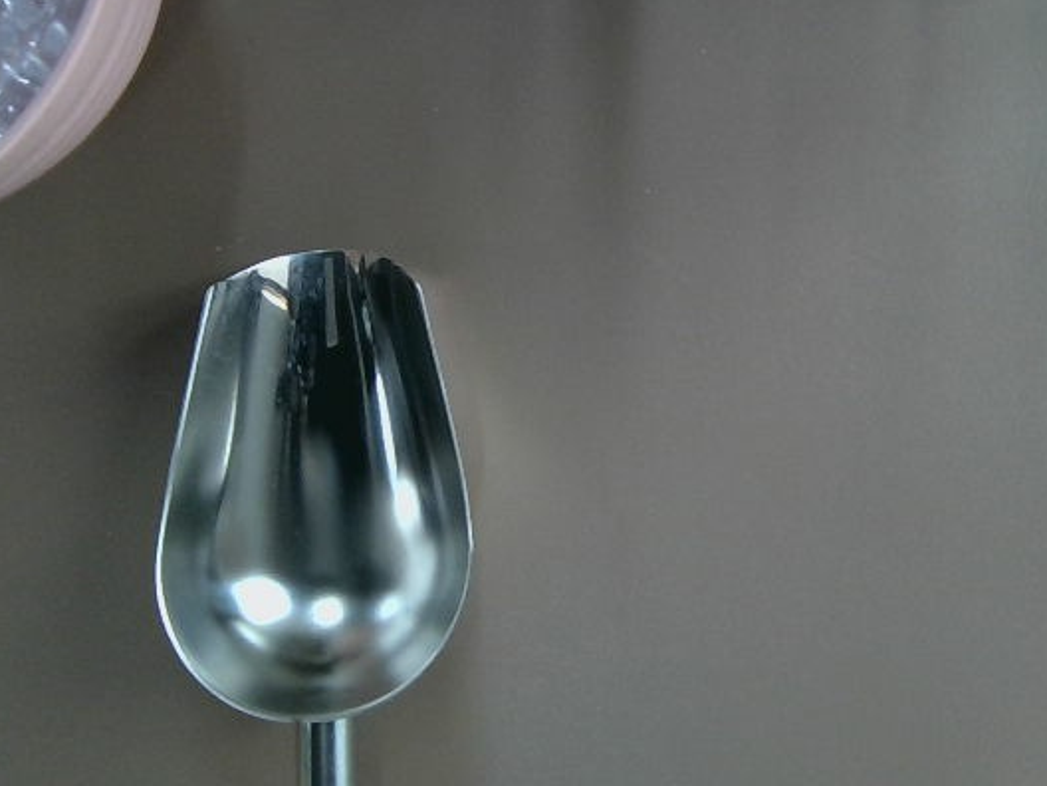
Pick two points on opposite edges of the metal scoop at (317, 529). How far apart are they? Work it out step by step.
True size ≈ 15.0 cm
Edge pixels: (288, 719), (360, 254)
Size in pixels = √((360 - 288)² + (719 - 254)²) = 471 px
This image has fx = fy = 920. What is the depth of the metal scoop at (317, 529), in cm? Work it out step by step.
Depth = focal length · true size / size in pixels = 920 · 15.0 / 471 = 29.3 cm
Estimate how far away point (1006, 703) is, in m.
0.34
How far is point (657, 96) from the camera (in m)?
0.33
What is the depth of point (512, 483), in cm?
32.9
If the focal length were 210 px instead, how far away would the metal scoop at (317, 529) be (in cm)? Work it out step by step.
Depth = focal length · true size / size in pixels = 210 · 15.0 / 471 = 6.7 cm
